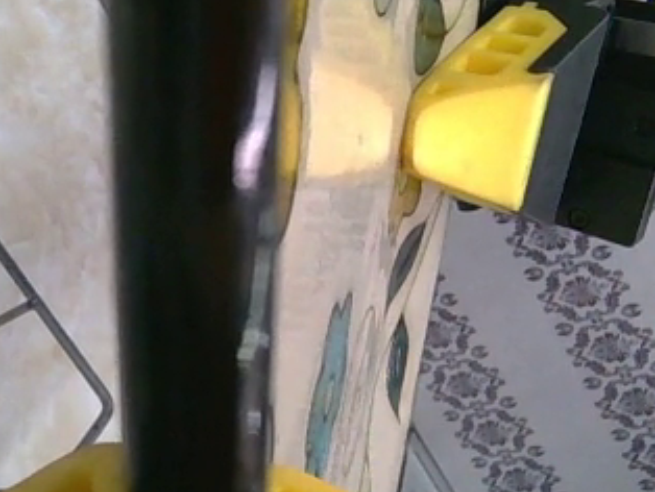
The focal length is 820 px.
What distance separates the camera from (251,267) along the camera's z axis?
50 millimetres

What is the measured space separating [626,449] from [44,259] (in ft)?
1.847

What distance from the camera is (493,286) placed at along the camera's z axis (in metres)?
0.746

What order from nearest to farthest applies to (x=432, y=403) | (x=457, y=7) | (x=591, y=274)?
1. (x=457, y=7)
2. (x=591, y=274)
3. (x=432, y=403)

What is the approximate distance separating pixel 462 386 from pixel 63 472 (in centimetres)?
74.5

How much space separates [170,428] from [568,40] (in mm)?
186

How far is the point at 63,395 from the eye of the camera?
460 millimetres

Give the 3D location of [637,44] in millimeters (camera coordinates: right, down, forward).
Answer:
(86, -57, 245)

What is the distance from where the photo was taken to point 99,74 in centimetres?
58.9

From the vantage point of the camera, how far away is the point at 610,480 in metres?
0.818

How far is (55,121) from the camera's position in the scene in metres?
0.529

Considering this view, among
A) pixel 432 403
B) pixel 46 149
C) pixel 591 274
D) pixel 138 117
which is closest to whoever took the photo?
pixel 138 117

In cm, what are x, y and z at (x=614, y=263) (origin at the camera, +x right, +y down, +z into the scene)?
(22.7, 1.3, 71.0)

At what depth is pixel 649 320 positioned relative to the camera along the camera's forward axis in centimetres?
72.7

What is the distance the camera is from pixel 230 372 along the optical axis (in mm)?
50

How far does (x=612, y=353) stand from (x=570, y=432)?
96mm

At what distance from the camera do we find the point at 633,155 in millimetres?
249

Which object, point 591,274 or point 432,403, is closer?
point 591,274

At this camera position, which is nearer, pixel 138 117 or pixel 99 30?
pixel 138 117

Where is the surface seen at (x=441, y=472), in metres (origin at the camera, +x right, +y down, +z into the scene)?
(0.109, 0.225, 0.862)

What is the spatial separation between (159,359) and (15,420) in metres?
0.416

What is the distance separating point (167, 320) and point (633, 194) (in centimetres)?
22.6
